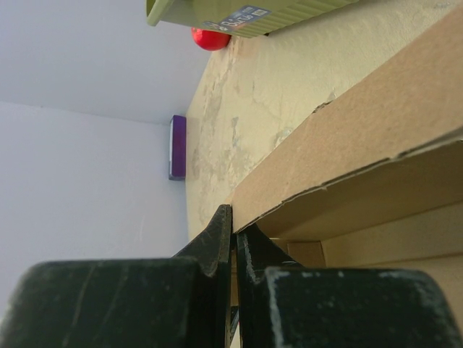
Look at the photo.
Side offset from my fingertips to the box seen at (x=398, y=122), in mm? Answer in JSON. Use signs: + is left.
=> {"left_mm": -35}
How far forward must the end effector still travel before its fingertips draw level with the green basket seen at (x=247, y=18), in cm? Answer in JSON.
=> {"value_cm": 24.6}
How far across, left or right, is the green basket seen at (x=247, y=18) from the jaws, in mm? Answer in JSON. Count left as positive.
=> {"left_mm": -12}
